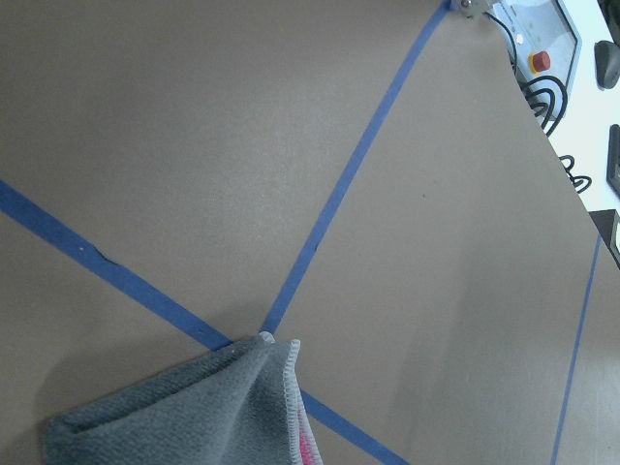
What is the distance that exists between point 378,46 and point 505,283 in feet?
0.818

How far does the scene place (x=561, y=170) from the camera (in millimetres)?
544

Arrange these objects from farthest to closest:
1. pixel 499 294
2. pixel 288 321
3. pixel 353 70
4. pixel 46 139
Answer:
pixel 499 294 > pixel 353 70 > pixel 288 321 > pixel 46 139

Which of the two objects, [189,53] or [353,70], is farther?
[353,70]

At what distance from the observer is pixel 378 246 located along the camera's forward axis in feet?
1.035

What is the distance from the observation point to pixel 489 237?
41.7 centimetres

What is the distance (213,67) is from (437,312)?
24.3 centimetres

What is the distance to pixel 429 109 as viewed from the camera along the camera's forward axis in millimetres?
371

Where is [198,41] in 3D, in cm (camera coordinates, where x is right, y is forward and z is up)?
(-5.9, 23.6, 10.1)

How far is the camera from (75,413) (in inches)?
7.16

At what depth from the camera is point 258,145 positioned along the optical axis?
10.05 inches

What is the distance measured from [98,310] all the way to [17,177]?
0.062 metres

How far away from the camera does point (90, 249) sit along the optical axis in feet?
0.633

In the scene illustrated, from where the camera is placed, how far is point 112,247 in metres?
0.199

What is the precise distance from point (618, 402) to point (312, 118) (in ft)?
1.994

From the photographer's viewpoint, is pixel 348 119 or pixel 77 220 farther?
pixel 348 119

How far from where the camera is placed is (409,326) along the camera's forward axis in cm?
33.1

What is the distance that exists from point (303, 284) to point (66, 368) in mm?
131

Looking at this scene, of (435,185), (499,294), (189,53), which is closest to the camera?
(189,53)

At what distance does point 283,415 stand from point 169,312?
8.2cm

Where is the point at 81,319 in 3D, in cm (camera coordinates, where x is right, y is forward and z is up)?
(-9.6, 18.8, -3.6)

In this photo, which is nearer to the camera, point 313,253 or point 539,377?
point 313,253

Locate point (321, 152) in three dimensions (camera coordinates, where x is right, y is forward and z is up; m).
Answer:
(0.007, 0.286, 0.052)
